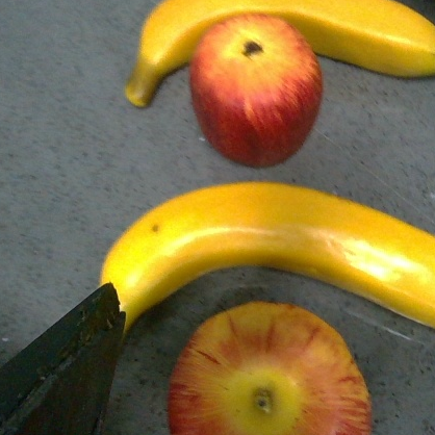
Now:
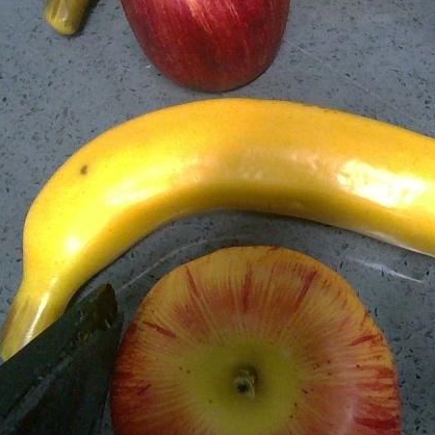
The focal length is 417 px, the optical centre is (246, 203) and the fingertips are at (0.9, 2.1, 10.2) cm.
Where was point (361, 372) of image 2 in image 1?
[343, 401]
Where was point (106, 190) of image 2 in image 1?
[171, 246]
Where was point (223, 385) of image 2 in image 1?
[248, 401]
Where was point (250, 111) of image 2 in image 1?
[284, 196]
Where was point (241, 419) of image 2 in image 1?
[259, 426]
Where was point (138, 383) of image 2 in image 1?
[191, 393]
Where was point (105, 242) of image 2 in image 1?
[164, 284]
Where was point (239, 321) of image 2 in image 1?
[263, 358]
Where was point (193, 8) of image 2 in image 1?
[248, 114]
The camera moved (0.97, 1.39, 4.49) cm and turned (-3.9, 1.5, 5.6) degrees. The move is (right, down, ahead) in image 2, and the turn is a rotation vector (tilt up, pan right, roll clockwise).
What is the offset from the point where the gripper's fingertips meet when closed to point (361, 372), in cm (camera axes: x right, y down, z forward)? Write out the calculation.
In image 1: (343, 401)
Lens distortion: small, but the shift is too small to rely on once the turn is undone
Estimated depth ≈ 8.6 cm
Right of the camera = (x - centre x) * depth / focal length = (361 - 246) * 8.6 / 417 = 2.4 cm
Down from the camera = (y - centre y) * depth / focal length = (372 - 203) * 8.6 / 417 = 3.5 cm
Offset = (right, down, depth) - fingertips = (2.4, 3.5, 8.6) - (0.9, 2.1, 10.2) = (1.5, 1.4, -1.6) cm
Is that point where the fingertips would close? yes
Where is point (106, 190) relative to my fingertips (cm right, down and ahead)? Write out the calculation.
In image 1: (171, 246)
Lens distortion: small
With the camera's turn undone = (171, 246) rotated by (3.9, -1.5, -5.6) degrees = (163, 225)
Parallax in x = 163 - 106 = 57 px
Pixels from centre = 163 - 246 = -83 px
Depth = (focal length * move right - pixels from centre * move ahead) / parallax = (417 * 0.97 - (-83) * 4.49) / 57 = (404.49 - (-372.67)) / 57 = 777.16 / 57 = 13.6 cm
Right of the camera = (x - centre x) * depth / focal length = (106 - 246) * 13.6 / 417 = -4.6 cm
Down from the camera = (y - centre y) * depth / focal length = (190 - 203) * 13.6 / 417 = -0.4 cm
Offset = (right, down, depth) - fingertips = (-4.6, -0.4, 13.6) - (0.9, 2.1, 10.2) = (-5.5, -2.5, 3.4) cm
Is that point where the fingertips would close? no
